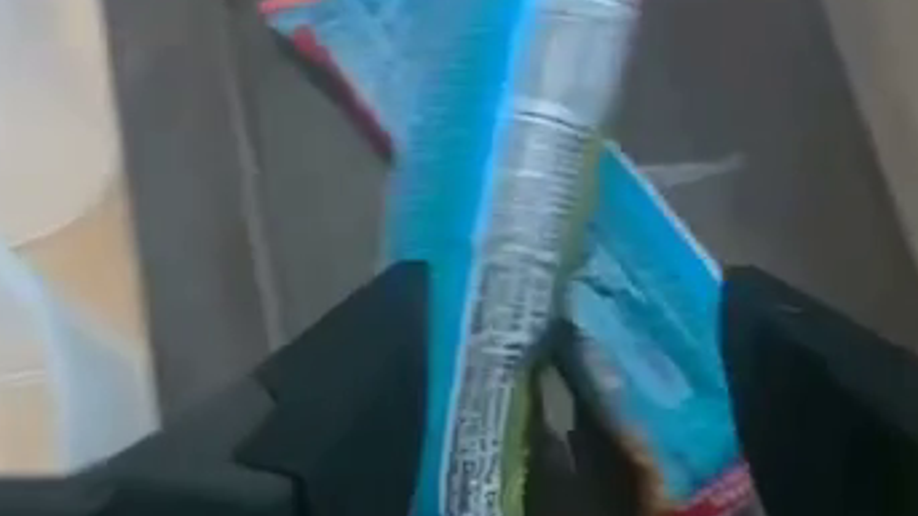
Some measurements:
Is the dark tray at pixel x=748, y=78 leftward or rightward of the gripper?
Right, that's it.

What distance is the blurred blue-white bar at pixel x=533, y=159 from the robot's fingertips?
I estimate 2.3cm.

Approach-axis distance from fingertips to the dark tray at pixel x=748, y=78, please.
The dark tray at pixel x=748, y=78 is 8.0cm ahead.

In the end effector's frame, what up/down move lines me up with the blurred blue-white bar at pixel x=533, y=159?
Move 2.0cm up.

